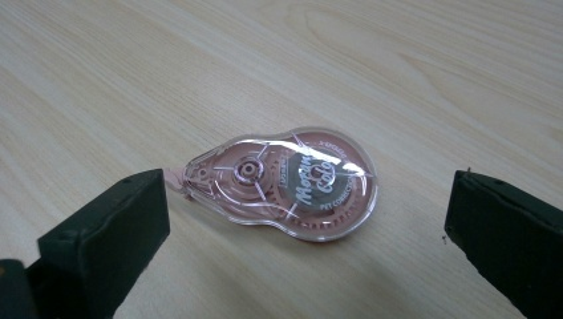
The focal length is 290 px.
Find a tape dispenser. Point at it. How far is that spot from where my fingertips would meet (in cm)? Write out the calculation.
Where the fingertips would meet: pixel (303, 176), depth ≈ 11.2 cm
Tape dispenser: pixel (292, 181), depth ≈ 12.2 cm
Ahead = object depth − fingertip depth = 12.2 − 11.2 = 1.0 cm
Right of the fingertips ≈ -0.4 cm
Down from the fingertips ≈ 0.3 cm
Total distance = √(ahead² + right² + down²) = √(1.0² + (-0.4)² + 0.3²) = 1.1 cm
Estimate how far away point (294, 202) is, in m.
0.12
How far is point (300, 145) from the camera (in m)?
0.13
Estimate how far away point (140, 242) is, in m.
0.07
